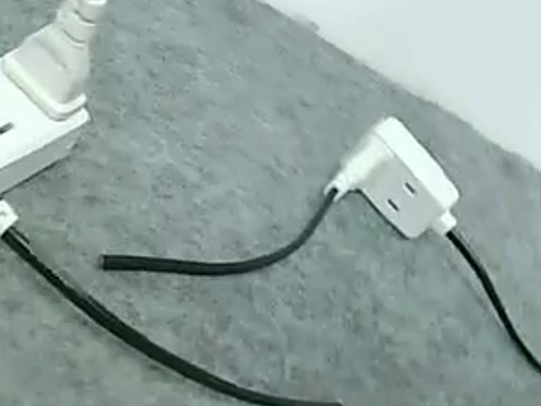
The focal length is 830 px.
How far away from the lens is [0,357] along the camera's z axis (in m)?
0.210

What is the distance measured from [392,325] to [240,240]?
0.074 m

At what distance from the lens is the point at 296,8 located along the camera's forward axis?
1.502ft

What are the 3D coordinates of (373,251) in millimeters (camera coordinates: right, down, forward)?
(45, 21, 358)

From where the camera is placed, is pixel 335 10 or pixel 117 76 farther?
pixel 335 10

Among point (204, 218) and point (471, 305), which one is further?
point (471, 305)

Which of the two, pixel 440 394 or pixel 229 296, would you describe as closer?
pixel 229 296

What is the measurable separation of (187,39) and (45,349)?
0.193m

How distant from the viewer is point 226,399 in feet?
0.810

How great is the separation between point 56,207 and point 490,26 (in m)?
0.307

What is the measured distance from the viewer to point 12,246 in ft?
0.707

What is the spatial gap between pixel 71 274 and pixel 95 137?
65 mm

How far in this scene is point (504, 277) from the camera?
1.379 ft

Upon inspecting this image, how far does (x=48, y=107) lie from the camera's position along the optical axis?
0.246 metres

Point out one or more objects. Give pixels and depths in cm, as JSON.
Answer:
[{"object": "plug", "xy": [56, 52], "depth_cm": 24.0}]

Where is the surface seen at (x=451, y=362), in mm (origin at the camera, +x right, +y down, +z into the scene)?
(75, 66, 339)

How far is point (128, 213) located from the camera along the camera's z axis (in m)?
0.276

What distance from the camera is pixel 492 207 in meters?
0.468
